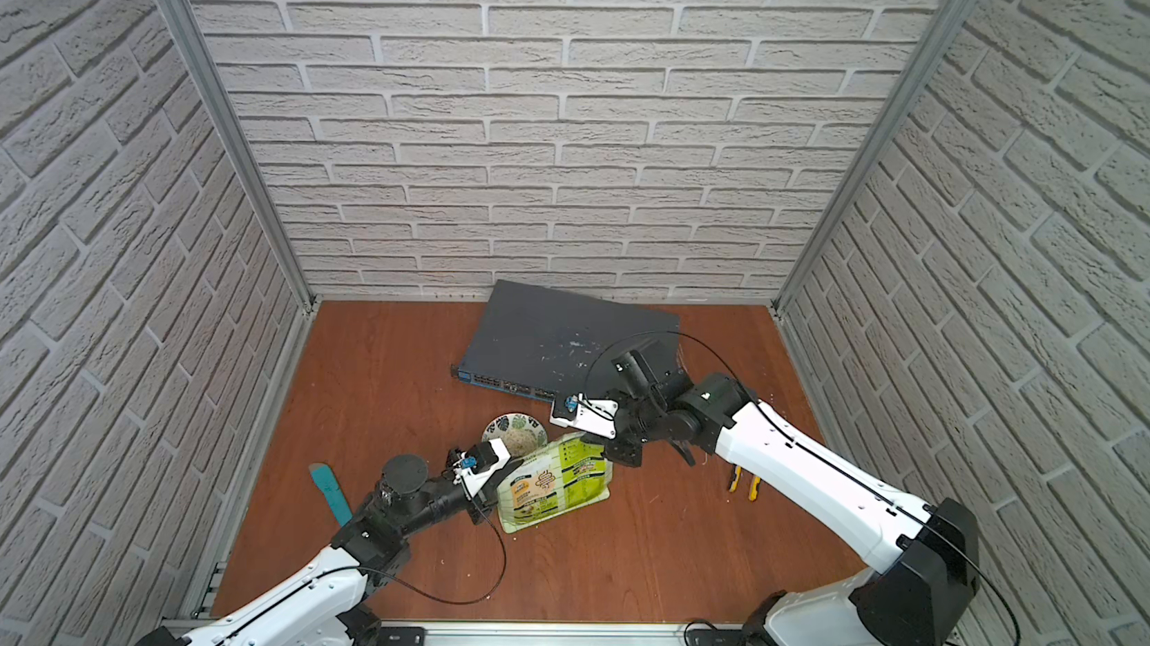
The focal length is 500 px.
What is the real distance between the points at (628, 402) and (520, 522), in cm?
30.3
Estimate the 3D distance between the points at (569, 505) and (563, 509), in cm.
1.4
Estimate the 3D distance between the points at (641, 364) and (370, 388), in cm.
65.4
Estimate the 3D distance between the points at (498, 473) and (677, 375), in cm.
26.1
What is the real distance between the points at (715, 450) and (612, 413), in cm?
16.1
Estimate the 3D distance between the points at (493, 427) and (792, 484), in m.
0.56
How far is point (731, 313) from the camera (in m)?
1.22
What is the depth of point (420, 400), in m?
1.05
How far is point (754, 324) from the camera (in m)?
1.20
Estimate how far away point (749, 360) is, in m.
1.13
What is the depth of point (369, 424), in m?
1.01
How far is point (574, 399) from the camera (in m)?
0.65
